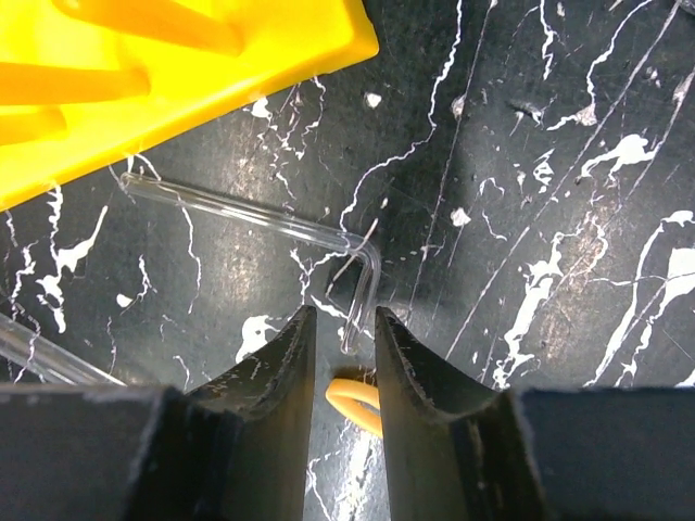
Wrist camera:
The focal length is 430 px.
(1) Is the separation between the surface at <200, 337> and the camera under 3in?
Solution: no
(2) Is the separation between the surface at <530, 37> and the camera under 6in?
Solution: yes
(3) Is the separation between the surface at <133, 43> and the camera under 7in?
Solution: yes
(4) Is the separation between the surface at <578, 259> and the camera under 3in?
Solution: no
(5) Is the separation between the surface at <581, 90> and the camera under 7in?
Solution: yes
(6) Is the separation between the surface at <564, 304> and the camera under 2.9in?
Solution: no
